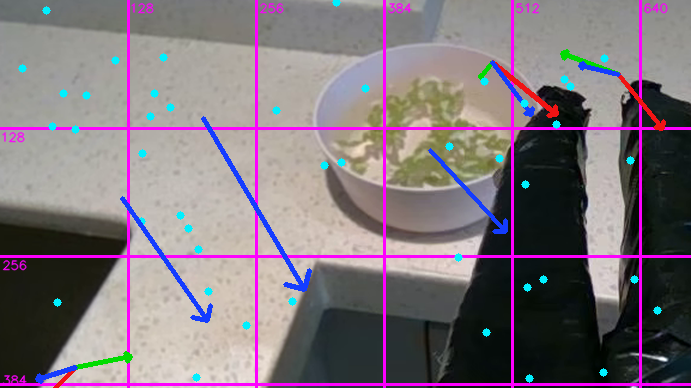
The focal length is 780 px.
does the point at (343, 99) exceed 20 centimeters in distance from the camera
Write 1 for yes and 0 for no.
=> 1
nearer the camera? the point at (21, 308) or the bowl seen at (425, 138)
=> the bowl seen at (425, 138)
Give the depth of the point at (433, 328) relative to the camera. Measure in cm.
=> 44.7 centimeters
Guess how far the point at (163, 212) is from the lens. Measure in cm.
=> 44.7 centimeters
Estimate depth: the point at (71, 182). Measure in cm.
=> 46.9 centimeters
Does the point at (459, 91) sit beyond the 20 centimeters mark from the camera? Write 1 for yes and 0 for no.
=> 1
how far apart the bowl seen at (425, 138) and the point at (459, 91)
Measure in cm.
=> 4.1 centimeters
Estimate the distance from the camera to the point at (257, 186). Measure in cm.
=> 45.3 centimeters
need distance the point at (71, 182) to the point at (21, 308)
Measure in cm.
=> 10.3 centimeters
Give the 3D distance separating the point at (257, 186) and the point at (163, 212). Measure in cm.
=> 5.0 centimeters
